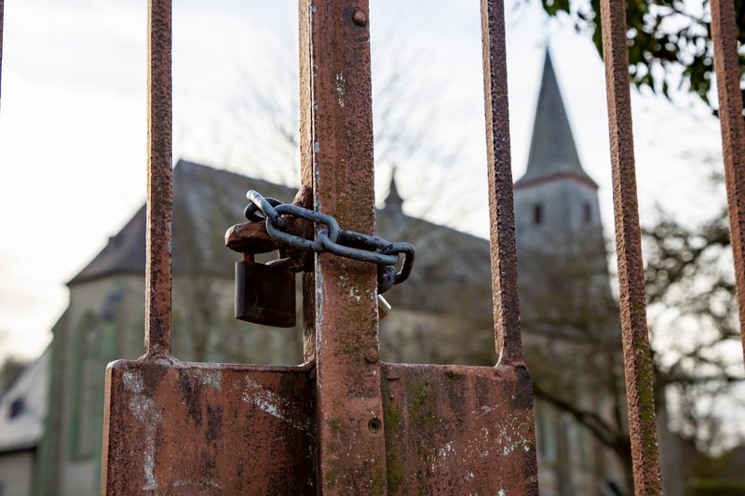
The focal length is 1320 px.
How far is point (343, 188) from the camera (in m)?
0.956
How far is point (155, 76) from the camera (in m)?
0.952
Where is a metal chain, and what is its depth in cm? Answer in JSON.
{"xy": [331, 238], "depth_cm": 94.7}
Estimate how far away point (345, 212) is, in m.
0.955
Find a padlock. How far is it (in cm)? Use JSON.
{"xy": [264, 293], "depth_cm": 96.1}
